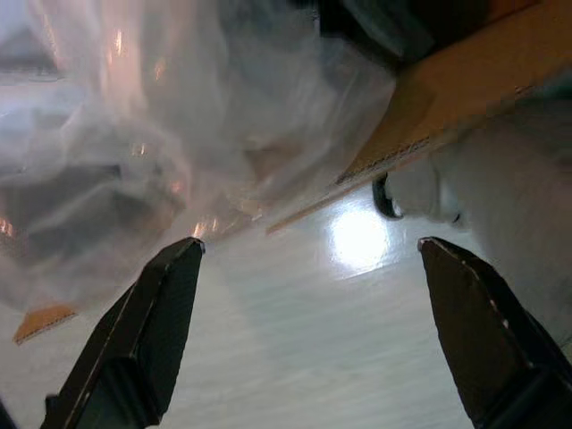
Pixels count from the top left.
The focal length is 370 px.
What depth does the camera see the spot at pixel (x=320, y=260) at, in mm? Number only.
600
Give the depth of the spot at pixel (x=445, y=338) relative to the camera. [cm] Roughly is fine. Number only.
10
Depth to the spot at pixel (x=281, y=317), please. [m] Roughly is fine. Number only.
0.61
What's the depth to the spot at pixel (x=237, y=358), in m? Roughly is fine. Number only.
0.63
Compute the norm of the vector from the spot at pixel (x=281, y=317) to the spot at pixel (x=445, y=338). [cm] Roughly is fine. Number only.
54
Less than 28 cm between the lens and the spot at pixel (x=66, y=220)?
Yep
